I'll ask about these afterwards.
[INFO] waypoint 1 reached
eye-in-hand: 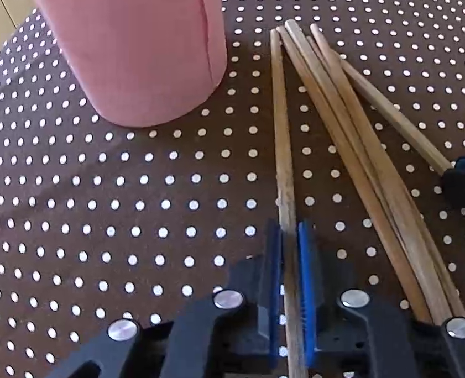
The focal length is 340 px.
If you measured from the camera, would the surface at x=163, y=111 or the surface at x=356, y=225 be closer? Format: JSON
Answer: {"result": "surface at x=356, y=225"}
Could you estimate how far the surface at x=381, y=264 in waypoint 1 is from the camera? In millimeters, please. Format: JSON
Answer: {"result_mm": 121}
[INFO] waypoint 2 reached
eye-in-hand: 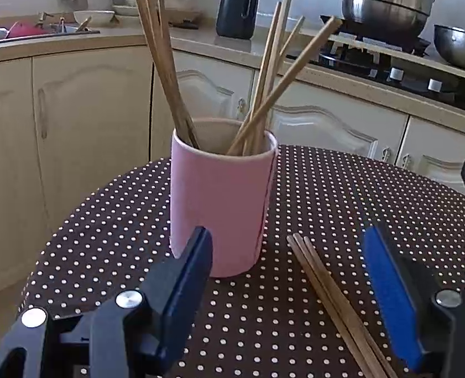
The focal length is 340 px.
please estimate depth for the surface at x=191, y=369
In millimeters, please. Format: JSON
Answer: {"result_mm": 194}
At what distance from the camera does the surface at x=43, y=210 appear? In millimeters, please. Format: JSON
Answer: {"result_mm": 908}
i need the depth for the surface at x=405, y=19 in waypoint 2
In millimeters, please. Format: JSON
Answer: {"result_mm": 729}
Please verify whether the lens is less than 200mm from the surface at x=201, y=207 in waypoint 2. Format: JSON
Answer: {"result": false}
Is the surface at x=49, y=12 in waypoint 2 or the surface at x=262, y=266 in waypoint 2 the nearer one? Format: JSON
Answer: {"result": "surface at x=262, y=266 in waypoint 2"}
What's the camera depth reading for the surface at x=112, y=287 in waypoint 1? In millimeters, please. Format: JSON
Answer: {"result_mm": 126}
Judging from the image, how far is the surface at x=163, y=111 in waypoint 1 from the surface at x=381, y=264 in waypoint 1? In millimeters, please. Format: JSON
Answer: {"result_mm": 112}
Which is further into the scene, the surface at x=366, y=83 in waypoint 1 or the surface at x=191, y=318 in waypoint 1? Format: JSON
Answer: {"result": "surface at x=366, y=83 in waypoint 1"}
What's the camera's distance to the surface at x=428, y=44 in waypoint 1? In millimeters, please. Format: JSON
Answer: {"result_mm": 165}
